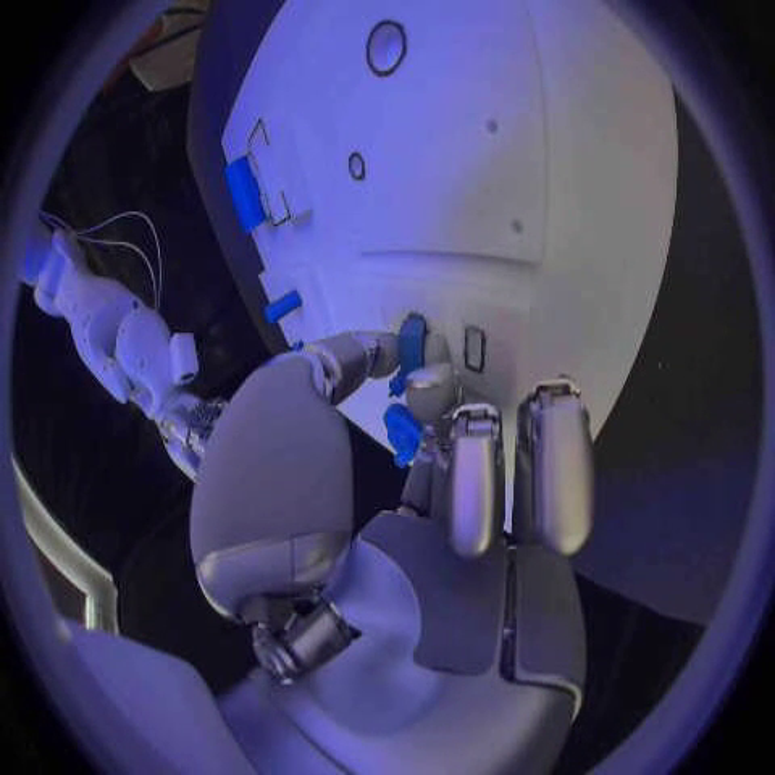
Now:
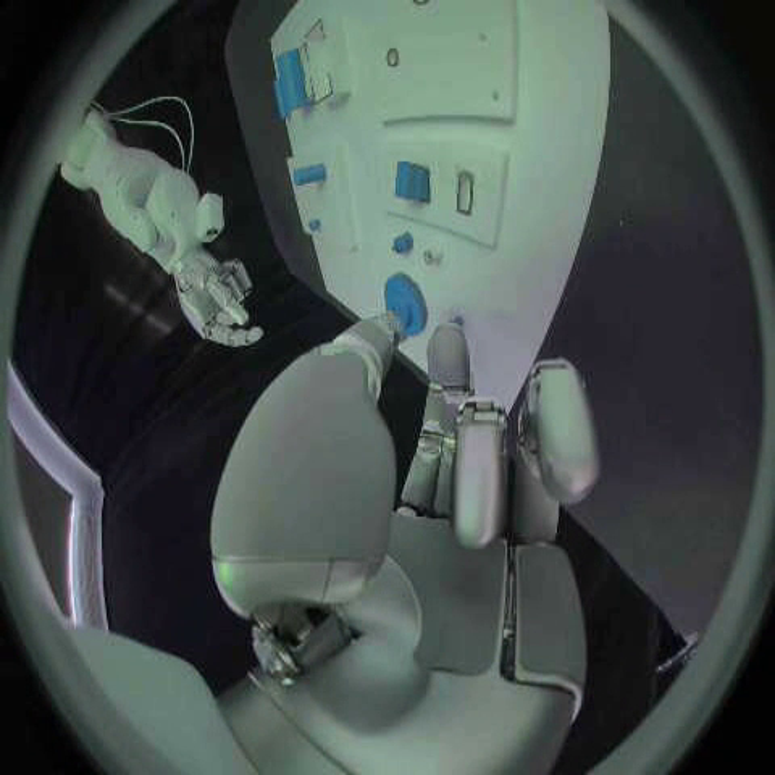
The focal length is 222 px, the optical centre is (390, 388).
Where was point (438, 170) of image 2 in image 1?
[437, 318]
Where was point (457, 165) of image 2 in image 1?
[463, 316]
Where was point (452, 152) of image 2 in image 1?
[455, 298]
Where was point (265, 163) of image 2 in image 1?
[241, 272]
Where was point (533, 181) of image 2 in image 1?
[565, 339]
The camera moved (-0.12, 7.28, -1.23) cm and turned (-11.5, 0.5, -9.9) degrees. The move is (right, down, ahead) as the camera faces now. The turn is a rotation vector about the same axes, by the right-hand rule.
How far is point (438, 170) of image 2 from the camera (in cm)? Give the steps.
Match in image 1: (437, 318)
Lens distortion: too large to triangulate
Depth: about 12.5 cm
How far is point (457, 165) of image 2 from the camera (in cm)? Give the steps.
Match in image 1: (463, 316)
Lens distortion: too large to triangulate
Depth: about 11.3 cm
